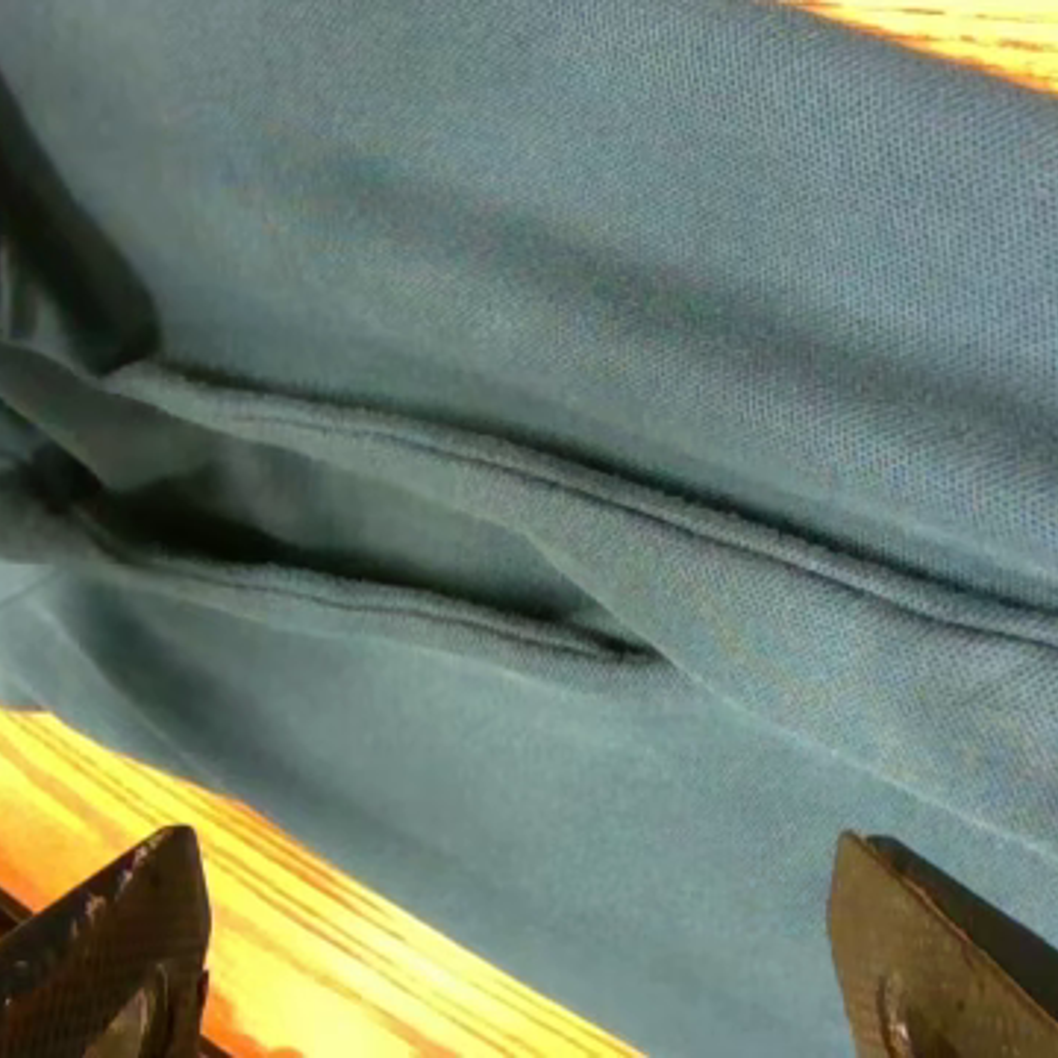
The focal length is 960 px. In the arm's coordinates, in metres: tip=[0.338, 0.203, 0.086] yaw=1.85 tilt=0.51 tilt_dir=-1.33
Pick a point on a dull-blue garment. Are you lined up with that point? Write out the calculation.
Dull-blue garment: at (645, 442)
Spot straight below the gripper: (764, 585)
Error right in the image ≈ -0.026 m
Error up in the image ≈ 0.019 m
Image right, in the arm's axes = (cos(yaw), sin(yaw)) = (cos(1.85), sin(1.85)) = (-0.276, 0.961)
Image up, in the arm's axes = (-sin(yaw), cos(yaw)) = (-0.961, -0.276)
Move = error right × image right + error up × image up = -0.026 × (-0.276, 0.961) + 0.019 × (-0.961, -0.276) = (-0.011, -0.030) m
Goal = tip + move = (0.338, 0.203) + (-0.011, -0.030) = (0.327, 0.173) m
Length of the move = √((-0.011)² + (-0.030)²) = 0.032 m
Lined up (within 0.02 m)? 0.032 ≥ 0.02, so no
